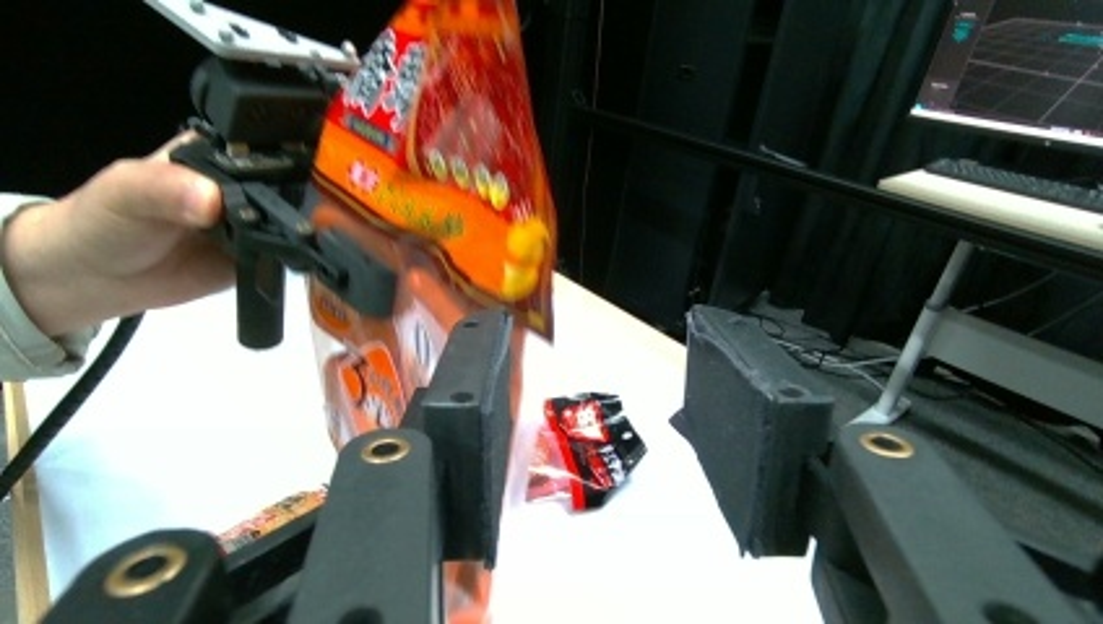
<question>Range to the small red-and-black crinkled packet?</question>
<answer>44.9 cm</answer>
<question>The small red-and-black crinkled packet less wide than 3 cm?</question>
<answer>no</answer>
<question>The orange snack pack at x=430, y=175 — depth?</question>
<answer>17.6 cm</answer>
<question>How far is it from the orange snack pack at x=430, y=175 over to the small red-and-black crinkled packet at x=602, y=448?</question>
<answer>32.2 cm</answer>
